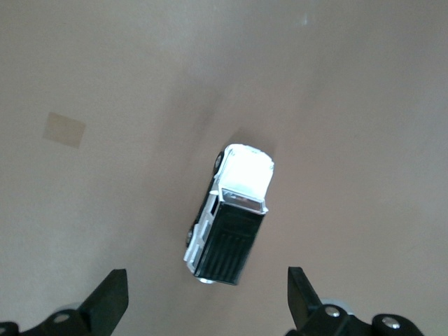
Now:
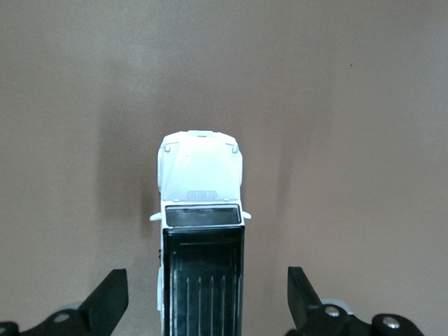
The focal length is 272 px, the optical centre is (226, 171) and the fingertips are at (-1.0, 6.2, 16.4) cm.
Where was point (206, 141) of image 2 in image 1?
[256, 156]
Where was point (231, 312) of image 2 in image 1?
[239, 261]
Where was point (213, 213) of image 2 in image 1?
[247, 201]
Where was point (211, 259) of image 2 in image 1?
[240, 227]
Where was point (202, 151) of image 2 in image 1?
[252, 162]
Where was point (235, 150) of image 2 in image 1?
[271, 167]
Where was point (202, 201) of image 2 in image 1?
[243, 192]
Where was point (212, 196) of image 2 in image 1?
[249, 191]
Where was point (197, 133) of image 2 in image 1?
[252, 149]
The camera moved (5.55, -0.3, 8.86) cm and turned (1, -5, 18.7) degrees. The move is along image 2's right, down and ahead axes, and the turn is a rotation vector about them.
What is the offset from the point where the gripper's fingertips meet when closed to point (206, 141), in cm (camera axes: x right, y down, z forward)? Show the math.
In image 1: (256, 156)
Lens distortion: small
Corrected for the turn = (256, 156) rotated by (-1, 5, -18.7) degrees = (274, 148)
Parallax in x = 274 - 206 = 68 px
Pixels from centre = 274 - 226 = 48 px
Depth = (focal length * move right - pixels from centre * move ahead) / parallax = (272 * 5.55 - 48 * 8.86) / 68 = (1509.6 - 425.28) / 68 = 1084.32 / 68 = 15.9 cm
Right of the camera = (x - centre x) * depth / focal length = (206 - 226) * 15.9 / 272 = -1.2 cm
Down from the camera = (y - centre y) * depth / focal length = (141 - 171) * 15.9 / 272 = -1.8 cm
From the fingertips = (right, down, depth) - fingertips = (-1.2, -1.8, 15.9) - (-1.0, 6.2, 16.4) = (-0.2, -8.0, -0.5) cm
Between the fingers? no
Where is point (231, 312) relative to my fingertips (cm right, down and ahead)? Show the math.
In image 1: (239, 261)
Lens distortion: small
Corrected for the turn = (239, 261) rotated by (-1, 5, -18.7) degrees = (292, 254)
Parallax in x = 292 - 231 = 61 px
Pixels from centre = 292 - 226 = 66 px
Depth = (focal length * move right - pixels from centre * move ahead) / parallax = (272 * 5.55 - 66 * 8.86) / 61 = (1509.6 - 584.76) / 61 = 924.84 / 61 = 15.2 cm
Right of the camera = (x - centre x) * depth / focal length = (231 - 226) * 15.2 / 272 = 0.3 cm
Down from the camera = (y - centre y) * depth / focal length = (312 - 171) * 15.2 / 272 = 7.9 cm
From the fingertips = (right, down, depth) - fingertips = (0.3, 7.9, 15.2) - (-1.0, 6.2, 16.4) = (1.3, 1.7, -1.2) cm
Between the fingers? maybe
